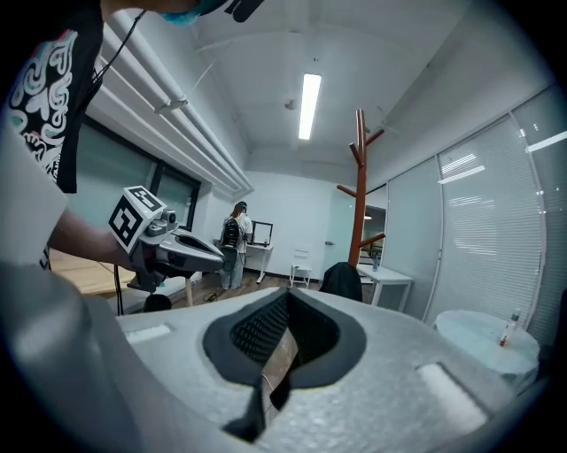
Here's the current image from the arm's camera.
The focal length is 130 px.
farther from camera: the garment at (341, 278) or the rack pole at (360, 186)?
rack pole
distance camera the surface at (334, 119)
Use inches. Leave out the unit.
82.7
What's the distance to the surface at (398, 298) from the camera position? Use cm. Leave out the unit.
144.9
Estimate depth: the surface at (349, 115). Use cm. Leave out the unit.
190.4
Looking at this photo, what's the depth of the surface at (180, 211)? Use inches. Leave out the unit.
80.3
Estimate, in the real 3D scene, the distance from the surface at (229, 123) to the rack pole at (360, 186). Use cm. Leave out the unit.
278.2
